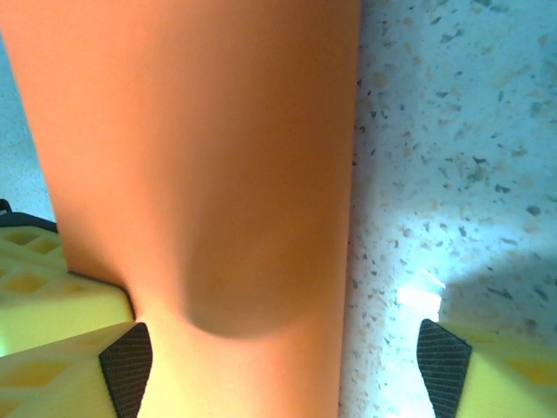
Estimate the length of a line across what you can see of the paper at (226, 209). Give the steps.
Actual span: about 9.3 cm
Endpoints: (55, 209), (349, 209)
Span in pixels = 349 - 55 = 294 px
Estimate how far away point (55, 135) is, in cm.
9.4
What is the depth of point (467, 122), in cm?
8.0
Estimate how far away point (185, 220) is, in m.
0.096
